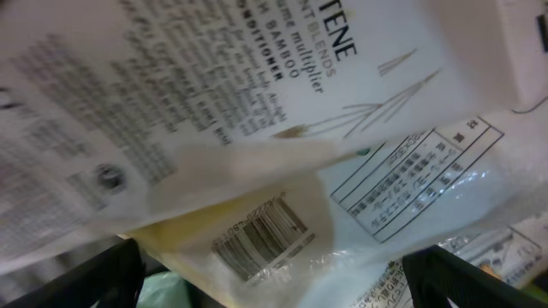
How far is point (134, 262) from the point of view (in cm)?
9.1

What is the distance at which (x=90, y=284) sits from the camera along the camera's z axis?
6.9 cm

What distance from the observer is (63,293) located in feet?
0.202

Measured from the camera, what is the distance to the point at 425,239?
0.114 m

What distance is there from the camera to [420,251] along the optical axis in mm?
86

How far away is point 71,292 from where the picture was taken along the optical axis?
0.063 metres

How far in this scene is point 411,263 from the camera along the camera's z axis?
90 millimetres

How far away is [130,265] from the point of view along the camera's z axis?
8.8 cm

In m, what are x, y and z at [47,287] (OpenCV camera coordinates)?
(-0.052, 0.030, 0.062)

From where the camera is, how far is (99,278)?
0.238ft
